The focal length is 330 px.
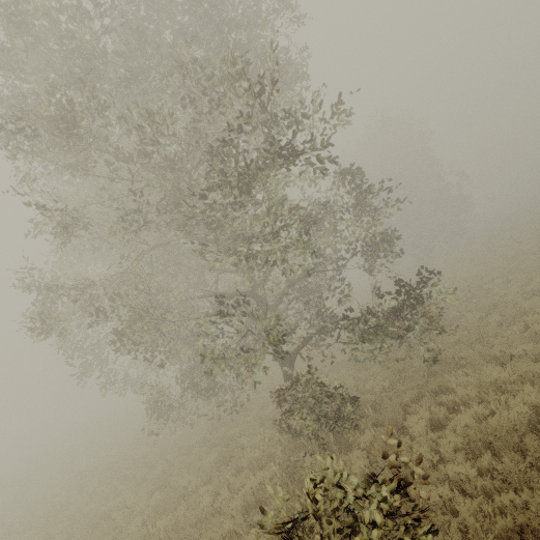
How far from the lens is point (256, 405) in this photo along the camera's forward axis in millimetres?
16773

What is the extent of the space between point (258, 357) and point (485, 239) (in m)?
32.3

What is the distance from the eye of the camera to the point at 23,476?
26201 mm

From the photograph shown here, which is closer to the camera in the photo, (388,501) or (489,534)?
(388,501)

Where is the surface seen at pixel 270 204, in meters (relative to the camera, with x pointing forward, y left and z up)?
(6.94, 0.01, 1.38)

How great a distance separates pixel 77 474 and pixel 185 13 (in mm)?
24318

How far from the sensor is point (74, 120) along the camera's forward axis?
747 centimetres

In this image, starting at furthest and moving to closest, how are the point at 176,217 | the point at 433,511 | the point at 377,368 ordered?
the point at 377,368 → the point at 176,217 → the point at 433,511

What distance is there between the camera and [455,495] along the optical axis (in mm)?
6489

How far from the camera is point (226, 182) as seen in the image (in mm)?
7205

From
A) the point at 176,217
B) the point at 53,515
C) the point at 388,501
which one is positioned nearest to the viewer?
the point at 388,501

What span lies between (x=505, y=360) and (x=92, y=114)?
13524mm

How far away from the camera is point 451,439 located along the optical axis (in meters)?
7.78

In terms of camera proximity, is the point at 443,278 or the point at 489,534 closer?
the point at 489,534

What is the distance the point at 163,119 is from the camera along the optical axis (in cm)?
763

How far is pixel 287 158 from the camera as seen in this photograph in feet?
23.5

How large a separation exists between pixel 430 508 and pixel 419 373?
18.8 feet

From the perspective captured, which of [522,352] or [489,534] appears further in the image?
[522,352]
